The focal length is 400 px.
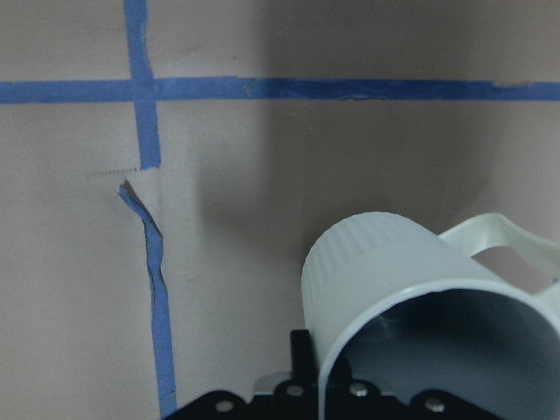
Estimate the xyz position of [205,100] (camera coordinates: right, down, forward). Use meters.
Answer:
(-0.039, -0.055, 0.203)

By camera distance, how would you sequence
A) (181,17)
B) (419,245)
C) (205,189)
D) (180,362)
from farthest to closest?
1. (180,362)
2. (205,189)
3. (181,17)
4. (419,245)

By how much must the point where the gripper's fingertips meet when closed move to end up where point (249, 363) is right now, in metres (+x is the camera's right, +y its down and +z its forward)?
(-0.032, 0.035, 0.085)

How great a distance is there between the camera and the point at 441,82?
0.687 ft

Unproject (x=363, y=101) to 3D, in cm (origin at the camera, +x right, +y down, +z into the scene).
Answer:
(4.1, -5.6, 20.9)

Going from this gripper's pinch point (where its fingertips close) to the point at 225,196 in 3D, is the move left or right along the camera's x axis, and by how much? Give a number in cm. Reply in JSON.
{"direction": "left", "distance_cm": 4.3}

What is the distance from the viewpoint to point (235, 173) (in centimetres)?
21.3

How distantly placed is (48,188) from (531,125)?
259 millimetres

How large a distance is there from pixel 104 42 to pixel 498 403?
236mm

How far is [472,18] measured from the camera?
7.99 inches

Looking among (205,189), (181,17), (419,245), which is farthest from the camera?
(205,189)

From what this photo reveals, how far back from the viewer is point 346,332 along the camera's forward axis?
0.427ft

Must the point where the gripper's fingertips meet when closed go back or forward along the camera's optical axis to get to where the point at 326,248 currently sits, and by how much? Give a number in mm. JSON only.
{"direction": "forward", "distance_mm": 28}

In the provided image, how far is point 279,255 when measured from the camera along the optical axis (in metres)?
0.228

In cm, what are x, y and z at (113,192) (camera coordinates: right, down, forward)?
(-8.9, -0.9, 21.1)

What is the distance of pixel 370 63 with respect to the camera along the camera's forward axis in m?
0.205

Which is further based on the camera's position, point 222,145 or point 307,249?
point 307,249

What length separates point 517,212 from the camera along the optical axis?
9.24 inches

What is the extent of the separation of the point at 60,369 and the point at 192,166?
0.144 meters

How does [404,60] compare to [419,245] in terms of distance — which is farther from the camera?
[404,60]

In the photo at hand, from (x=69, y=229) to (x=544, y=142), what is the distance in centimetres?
26.3

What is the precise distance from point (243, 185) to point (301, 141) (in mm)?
39

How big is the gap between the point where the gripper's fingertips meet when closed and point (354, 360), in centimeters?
4.9

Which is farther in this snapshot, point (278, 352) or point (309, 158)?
point (278, 352)

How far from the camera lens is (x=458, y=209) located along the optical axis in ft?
0.756

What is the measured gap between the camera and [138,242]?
21.9 centimetres

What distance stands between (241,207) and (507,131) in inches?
5.93
